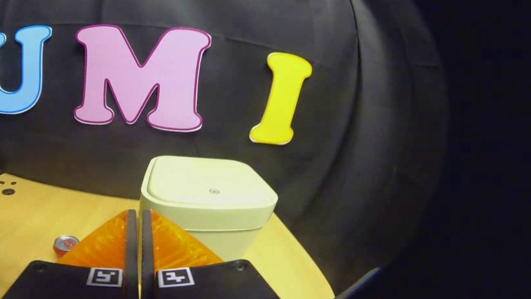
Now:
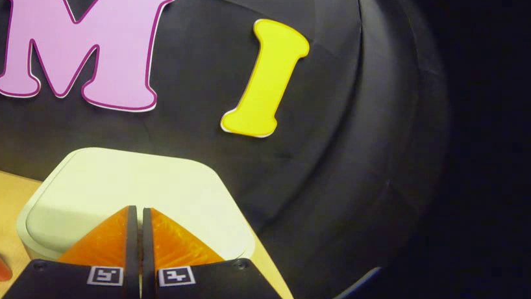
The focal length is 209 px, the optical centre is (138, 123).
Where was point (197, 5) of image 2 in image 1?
[225, 47]
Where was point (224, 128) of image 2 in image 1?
[252, 139]
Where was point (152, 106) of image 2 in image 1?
[199, 126]
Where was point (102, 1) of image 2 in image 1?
[158, 49]
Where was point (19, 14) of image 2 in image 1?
[93, 58]
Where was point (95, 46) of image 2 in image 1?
[156, 84]
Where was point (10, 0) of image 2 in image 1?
[83, 45]
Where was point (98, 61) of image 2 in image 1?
[159, 95]
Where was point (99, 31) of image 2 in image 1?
[158, 73]
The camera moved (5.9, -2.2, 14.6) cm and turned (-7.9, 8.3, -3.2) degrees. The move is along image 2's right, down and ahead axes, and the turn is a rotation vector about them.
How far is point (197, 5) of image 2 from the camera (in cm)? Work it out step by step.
Match in image 1: (225, 47)
Lens distortion: too large to triangulate
Estimated depth ~ 32.0 cm
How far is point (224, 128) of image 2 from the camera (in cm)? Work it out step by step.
Match in image 1: (252, 139)
Lens distortion: too large to triangulate
Estimated depth ~ 43.9 cm
